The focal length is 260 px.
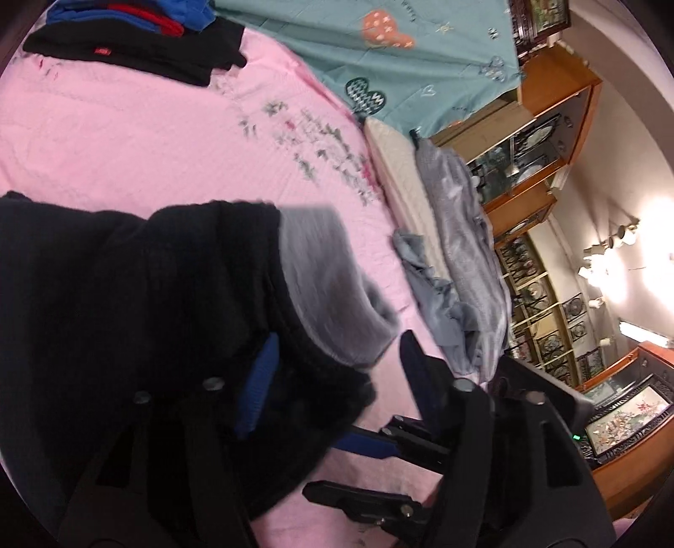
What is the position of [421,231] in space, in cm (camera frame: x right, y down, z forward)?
(19.5, -8.5, 57.6)

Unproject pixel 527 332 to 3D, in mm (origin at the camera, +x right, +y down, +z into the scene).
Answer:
(3032, 1019, 3217)

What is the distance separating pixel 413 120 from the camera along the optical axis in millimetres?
782

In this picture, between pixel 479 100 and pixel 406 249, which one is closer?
pixel 406 249

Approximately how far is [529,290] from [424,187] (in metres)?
3.986

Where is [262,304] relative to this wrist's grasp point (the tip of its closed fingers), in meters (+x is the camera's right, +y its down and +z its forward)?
(-0.038, -0.016, 0.000)

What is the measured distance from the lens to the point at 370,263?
38.1cm

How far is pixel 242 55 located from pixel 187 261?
13.03 inches

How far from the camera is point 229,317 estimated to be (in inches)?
4.84

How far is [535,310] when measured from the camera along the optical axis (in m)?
3.206

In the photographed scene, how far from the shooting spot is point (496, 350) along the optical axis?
0.505m

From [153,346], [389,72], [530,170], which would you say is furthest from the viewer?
[530,170]

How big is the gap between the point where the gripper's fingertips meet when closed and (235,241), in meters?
0.072

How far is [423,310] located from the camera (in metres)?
0.451

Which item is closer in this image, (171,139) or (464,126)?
(171,139)

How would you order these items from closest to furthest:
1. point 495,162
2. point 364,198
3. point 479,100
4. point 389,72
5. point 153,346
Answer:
point 153,346 < point 364,198 < point 389,72 < point 479,100 < point 495,162

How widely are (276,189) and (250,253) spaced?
17.3 cm

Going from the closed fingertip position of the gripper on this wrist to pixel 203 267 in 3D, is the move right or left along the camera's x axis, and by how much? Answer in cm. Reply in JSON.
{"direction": "left", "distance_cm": 6.8}

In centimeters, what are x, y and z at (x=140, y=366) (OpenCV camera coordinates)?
(-9.0, 4.5, 8.8)

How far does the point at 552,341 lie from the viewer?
9.743 ft

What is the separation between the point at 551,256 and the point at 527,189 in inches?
95.97

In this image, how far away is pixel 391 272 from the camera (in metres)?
0.429

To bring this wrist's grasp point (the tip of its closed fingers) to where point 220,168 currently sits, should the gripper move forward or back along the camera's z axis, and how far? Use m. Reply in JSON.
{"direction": "forward", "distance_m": 0.091}

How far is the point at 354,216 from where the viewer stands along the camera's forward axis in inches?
16.37

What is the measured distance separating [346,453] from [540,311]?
4437 millimetres

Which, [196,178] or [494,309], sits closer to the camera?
[196,178]
